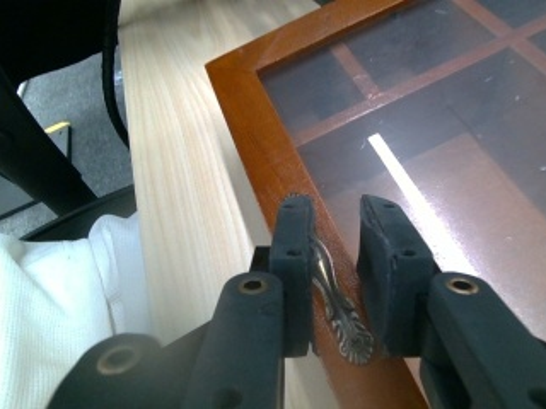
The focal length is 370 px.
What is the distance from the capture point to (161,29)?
1.130ft

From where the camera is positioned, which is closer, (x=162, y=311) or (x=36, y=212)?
(x=162, y=311)

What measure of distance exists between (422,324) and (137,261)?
0.876 feet

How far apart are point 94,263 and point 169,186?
131mm

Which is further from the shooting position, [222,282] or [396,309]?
[222,282]

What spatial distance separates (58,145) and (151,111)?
141.1cm

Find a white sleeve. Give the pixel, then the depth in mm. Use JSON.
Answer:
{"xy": [19, 299], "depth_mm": 284}

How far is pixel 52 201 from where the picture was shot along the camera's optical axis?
19.06 inches

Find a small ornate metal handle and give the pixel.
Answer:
(331, 290)

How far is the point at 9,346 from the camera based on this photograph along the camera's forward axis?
256mm

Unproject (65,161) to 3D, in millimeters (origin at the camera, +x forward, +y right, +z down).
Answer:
(465, -247, -52)

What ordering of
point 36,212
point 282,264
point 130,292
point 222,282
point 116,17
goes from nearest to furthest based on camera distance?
point 282,264, point 222,282, point 130,292, point 116,17, point 36,212

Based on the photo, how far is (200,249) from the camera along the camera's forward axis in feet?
0.705

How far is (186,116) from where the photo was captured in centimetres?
27.4

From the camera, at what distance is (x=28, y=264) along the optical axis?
32.8 cm

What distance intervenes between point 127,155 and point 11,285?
1139 mm

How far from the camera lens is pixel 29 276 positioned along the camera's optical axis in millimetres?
311

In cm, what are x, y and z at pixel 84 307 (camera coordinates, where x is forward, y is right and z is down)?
(29.7, -14.4, 7.9)

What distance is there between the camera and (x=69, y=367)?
26.6cm
